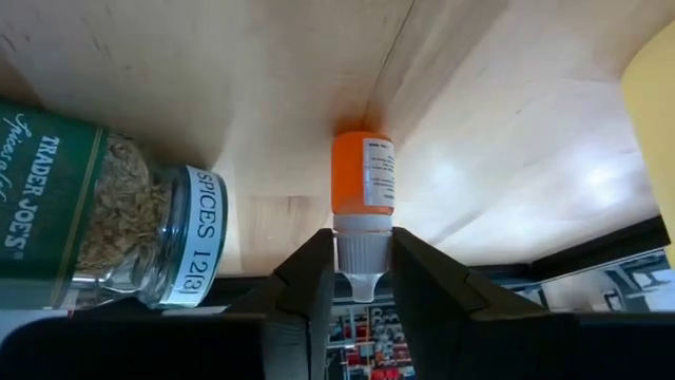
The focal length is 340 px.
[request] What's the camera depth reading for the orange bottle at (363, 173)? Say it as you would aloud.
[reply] Four inches
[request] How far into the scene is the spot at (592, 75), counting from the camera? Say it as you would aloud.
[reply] Four inches
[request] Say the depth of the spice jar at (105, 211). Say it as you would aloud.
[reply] Three inches
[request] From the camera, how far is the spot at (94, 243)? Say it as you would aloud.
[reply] Three inches
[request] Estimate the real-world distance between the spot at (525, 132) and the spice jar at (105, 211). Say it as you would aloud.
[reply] Five inches
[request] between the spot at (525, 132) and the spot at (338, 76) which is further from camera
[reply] The spot at (525, 132)
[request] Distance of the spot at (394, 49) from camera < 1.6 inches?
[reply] No
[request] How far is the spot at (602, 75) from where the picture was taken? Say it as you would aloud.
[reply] Four inches
